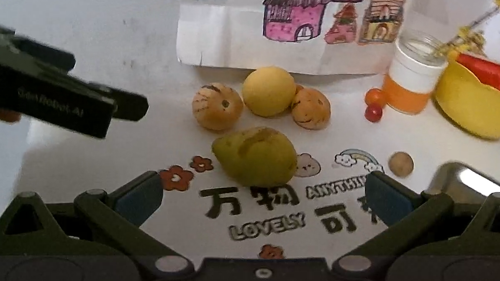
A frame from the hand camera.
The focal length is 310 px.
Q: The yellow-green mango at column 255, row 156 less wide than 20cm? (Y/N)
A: Y.
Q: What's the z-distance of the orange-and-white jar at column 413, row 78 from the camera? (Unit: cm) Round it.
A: 41cm or so.
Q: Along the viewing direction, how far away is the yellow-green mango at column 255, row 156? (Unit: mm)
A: I'd say 249mm.
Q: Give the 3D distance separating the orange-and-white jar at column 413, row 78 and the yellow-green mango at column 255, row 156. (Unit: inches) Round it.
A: That's roughly 11in.
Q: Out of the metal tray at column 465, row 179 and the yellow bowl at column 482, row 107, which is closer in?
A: The metal tray, by the look of it.
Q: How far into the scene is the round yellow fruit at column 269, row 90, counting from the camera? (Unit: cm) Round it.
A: I'd estimate 35cm.
